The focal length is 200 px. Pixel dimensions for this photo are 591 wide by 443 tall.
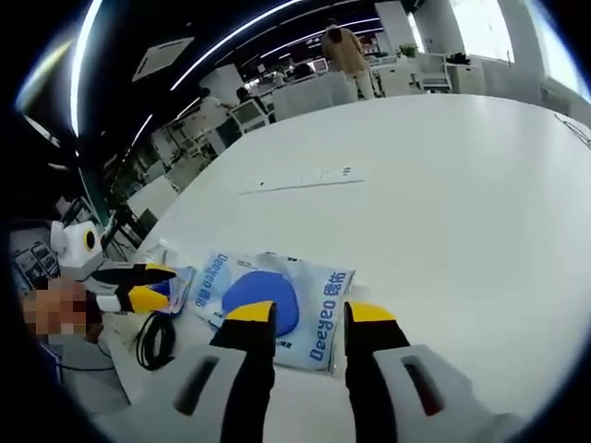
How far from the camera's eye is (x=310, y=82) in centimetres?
85.2

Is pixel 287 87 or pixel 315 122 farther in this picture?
pixel 287 87

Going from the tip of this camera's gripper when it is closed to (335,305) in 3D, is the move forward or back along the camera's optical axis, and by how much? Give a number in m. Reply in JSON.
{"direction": "forward", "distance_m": 0.030}

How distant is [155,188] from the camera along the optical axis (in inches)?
65.00

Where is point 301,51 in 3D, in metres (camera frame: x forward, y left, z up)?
(2.303, 0.067, 2.603)

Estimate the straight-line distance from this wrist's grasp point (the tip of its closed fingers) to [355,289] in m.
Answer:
0.078

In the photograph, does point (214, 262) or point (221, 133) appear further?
point (221, 133)

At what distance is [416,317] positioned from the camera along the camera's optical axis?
5.58 inches

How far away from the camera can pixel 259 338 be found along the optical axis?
0.211 feet

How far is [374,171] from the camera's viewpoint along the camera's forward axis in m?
0.325

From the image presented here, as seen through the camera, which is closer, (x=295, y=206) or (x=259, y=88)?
(x=295, y=206)

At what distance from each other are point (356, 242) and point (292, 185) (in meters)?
0.203

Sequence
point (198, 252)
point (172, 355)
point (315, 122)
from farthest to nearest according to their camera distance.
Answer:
point (315, 122) > point (198, 252) > point (172, 355)

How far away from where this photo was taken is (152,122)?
371.9cm

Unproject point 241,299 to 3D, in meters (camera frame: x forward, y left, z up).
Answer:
(0.214, 0.079, -0.104)

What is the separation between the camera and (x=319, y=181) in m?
0.364

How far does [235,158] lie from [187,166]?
15.618 ft

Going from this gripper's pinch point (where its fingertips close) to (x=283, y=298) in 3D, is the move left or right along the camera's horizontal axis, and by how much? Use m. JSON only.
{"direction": "left", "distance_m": 0.035}

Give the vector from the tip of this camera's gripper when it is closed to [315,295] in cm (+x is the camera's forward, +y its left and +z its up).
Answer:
(4.9, 0.2, -2.3)

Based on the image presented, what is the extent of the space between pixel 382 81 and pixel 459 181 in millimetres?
2731

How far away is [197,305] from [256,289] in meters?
0.099

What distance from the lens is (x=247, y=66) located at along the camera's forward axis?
2585 millimetres

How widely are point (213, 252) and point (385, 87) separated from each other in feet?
9.564

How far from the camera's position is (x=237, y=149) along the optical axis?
83.2 cm

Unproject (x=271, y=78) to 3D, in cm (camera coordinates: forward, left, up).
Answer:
(279.5, 59.3, 238.3)

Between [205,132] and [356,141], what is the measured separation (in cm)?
450.3

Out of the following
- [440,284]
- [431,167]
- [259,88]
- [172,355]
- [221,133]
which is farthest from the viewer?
[221,133]
